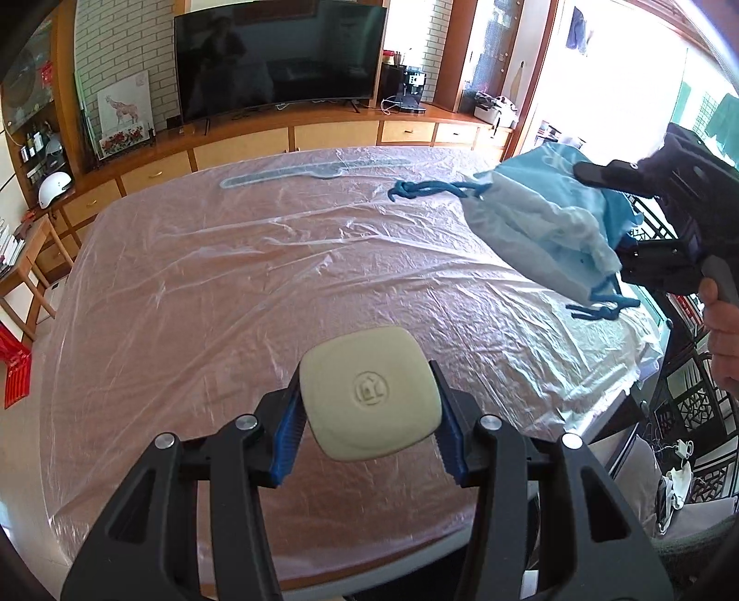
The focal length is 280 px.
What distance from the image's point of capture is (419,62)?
5.563ft

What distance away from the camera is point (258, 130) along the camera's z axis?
1.268 m

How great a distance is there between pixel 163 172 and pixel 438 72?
2.291 metres

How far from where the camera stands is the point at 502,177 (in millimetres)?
104

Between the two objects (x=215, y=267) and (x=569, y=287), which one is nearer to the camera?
(x=569, y=287)

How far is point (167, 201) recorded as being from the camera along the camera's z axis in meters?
0.275

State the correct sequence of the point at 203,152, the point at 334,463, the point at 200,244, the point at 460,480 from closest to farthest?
the point at 460,480, the point at 334,463, the point at 200,244, the point at 203,152

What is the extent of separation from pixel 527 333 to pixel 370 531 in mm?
189

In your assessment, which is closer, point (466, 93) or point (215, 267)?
point (215, 267)

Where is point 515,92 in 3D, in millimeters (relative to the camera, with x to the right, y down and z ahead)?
(1343, -1896, 1774)

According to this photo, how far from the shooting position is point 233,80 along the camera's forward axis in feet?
3.618

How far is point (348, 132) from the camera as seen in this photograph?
60.04 inches

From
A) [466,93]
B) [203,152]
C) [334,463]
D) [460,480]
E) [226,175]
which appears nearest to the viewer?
[460,480]

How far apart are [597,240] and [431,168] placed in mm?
343

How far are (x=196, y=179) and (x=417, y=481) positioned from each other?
41.2 cm

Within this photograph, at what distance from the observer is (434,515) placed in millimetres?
124

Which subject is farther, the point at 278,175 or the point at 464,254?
the point at 278,175

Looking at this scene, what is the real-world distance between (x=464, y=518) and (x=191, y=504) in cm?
14.3

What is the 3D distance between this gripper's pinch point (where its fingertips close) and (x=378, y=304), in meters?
0.087

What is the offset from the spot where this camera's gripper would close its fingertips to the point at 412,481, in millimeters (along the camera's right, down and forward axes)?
(26, 66, 6)

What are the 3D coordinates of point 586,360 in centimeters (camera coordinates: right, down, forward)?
(20.0, 5.3, 19.8)

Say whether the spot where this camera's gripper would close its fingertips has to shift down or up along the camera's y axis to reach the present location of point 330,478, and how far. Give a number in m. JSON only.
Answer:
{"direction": "down", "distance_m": 0.061}

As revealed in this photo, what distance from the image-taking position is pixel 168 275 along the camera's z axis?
20.4cm

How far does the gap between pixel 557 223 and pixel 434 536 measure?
168mm

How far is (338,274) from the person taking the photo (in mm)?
225

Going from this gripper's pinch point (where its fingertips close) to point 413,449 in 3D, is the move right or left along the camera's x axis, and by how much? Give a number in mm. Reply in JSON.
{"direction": "right", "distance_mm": 27}

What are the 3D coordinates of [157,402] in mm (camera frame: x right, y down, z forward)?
(-136, 65, 140)
